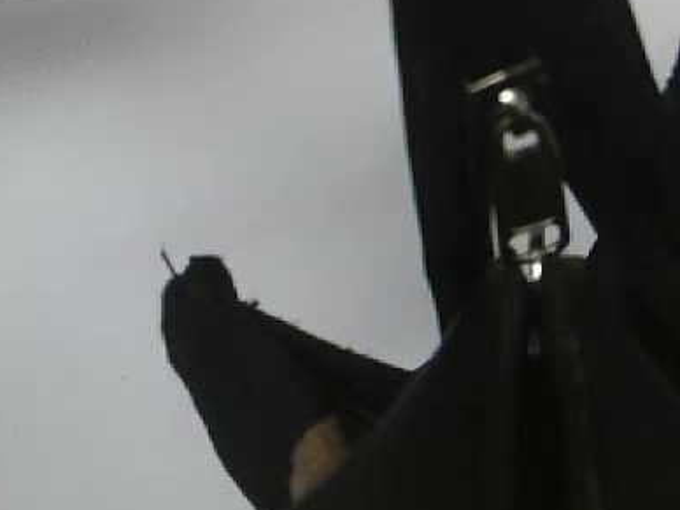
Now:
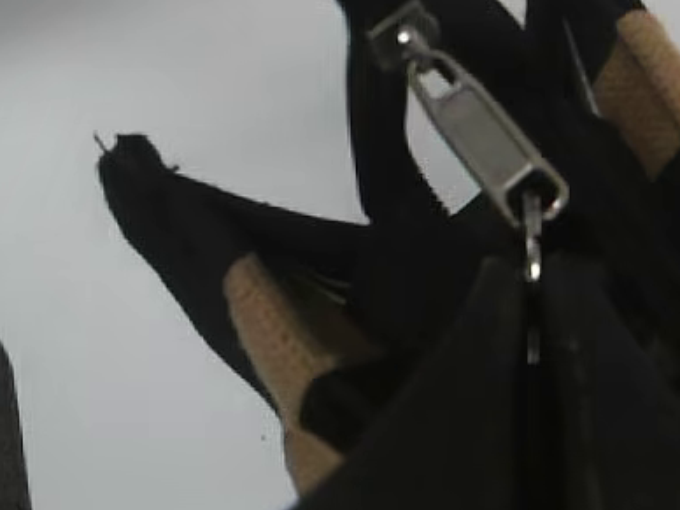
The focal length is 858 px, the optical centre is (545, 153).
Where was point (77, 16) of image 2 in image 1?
[115, 59]
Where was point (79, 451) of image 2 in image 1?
out of view
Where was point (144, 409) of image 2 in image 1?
out of view
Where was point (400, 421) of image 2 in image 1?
on the gripper
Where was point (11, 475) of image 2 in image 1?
out of view
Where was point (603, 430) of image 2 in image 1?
on the gripper
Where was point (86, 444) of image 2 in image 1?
out of view
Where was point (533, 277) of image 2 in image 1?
on the gripper
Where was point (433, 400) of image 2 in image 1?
on the gripper
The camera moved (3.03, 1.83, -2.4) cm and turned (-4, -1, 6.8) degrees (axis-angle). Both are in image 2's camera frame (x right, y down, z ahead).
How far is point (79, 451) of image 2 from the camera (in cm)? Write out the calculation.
In image 1: out of view, so can't triangulate
Estimated depth ≈ 31.2 cm
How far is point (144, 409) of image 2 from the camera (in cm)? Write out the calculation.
In image 1: out of view, so can't triangulate
Estimated depth ≈ 31.7 cm
